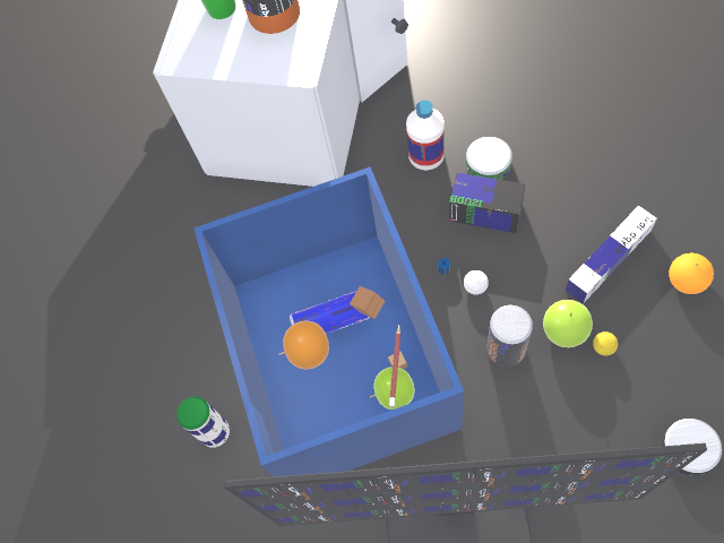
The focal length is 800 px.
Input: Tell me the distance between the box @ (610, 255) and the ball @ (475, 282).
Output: Measured point to point, the box @ (610, 255) and the ball @ (475, 282) are 0.23 m apart.
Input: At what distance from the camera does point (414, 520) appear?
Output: Point (414, 520) has a depth from the camera of 1.25 m.
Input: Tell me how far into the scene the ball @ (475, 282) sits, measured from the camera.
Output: The camera sees the ball @ (475, 282) at a depth of 1.38 m.
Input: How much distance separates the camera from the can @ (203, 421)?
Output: Along the camera's viewing axis, the can @ (203, 421) is 1.23 m out.
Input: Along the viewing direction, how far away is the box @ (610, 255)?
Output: Seen from the camera, the box @ (610, 255) lies at a depth of 1.37 m.
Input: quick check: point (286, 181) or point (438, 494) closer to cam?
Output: Of point (286, 181) and point (438, 494), the one in front from the camera's view is point (438, 494).
